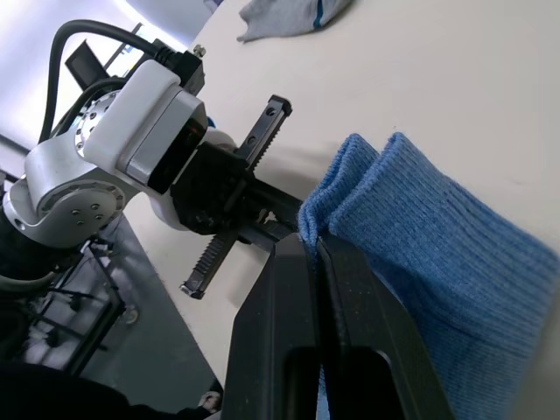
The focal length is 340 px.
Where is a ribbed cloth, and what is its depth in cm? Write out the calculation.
Pixel: (473, 279)
Opposite edges: (316, 187), (530, 355)
Size in the image = sqrt((530 - 316)**2 + (355 - 187)**2) = 272 px
True size ~ 8.3 cm
Depth = focal length * true size / size in the image = 340 * 8.3 / 272 = 10.4 cm
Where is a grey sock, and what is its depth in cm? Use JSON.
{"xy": [269, 17], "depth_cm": 43.4}
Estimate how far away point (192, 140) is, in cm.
15.5
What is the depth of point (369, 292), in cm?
6.6
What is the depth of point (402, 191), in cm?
10.0
